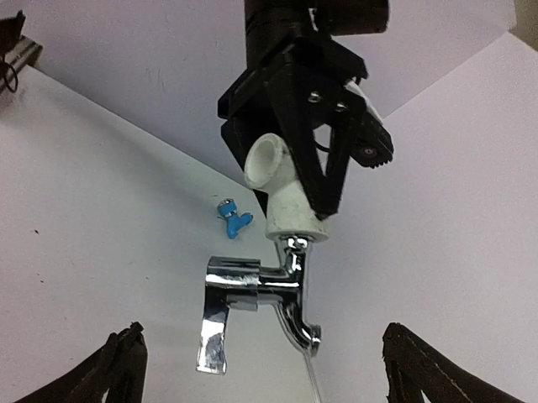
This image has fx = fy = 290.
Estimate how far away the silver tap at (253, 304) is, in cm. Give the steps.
True size: about 5.5 cm
Edge pixels: (204, 309), (305, 299)
Apparent size = sqrt((305 - 204)^2 + (309 - 299)^2) = 101 px
Distance = focal length * true size / apparent size = 290 * 5.5 / 101 = 15.8 cm
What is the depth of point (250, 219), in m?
0.693
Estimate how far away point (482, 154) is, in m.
0.517
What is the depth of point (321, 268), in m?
0.703
